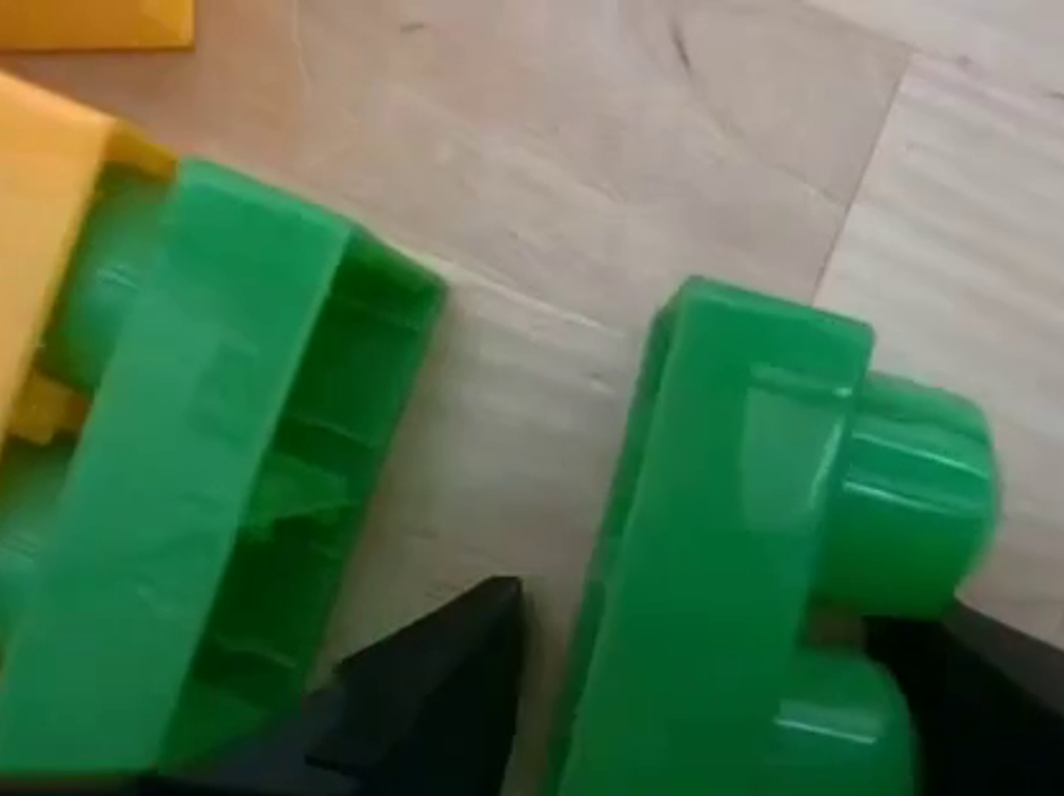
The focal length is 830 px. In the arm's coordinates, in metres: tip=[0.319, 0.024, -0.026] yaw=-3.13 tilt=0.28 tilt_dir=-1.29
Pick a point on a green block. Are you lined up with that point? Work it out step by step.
Green block: at (743, 613)
Where the gripper would land: (711, 605)
Offset right in the picture: about 0.002 m
Offset up in the picture: about 0.008 m
Picture right, in the arm's axes = (cos(yaw), sin(yaw)) = (cos(-3.13), sin(-3.13)) = (-1.000, -0.012)
Picture up, in the arm's axes = (-sin(yaw), cos(yaw)) = (0.012, -1.000)
Move = offset right * picture right + offset up * picture up = 0.002 * (-1.000, -0.012) + 0.008 * (0.012, -1.000) = (-0.002, -0.008) m
Goal = tip + move = (0.319, 0.024) + (-0.002, -0.008) = (0.317, 0.016) m
Length of the move = sqrt((-0.002)^2 + (-0.008)^2) = 0.008 m
Lined up (within 0.02 m)? 0.008 < 0.02, so yes
